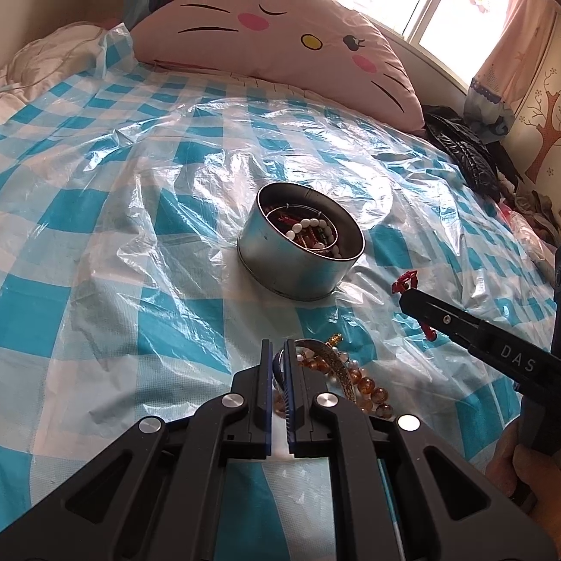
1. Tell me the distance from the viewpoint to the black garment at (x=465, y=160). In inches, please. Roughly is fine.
29 in
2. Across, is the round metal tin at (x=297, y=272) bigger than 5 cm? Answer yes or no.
Yes
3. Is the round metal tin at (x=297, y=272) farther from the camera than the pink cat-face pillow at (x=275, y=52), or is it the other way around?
The pink cat-face pillow
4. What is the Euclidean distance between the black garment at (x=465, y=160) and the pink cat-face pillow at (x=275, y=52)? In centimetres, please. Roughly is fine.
77 cm
